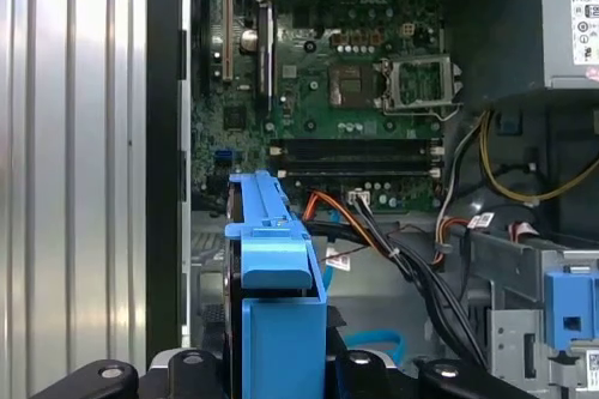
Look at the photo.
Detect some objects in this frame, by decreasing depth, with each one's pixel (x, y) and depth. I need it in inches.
blue cable: [376, 336], 18.0 in
black cable bundle: [447, 315], 13.9 in
blue plastic bracket: [274, 255], 4.6 in

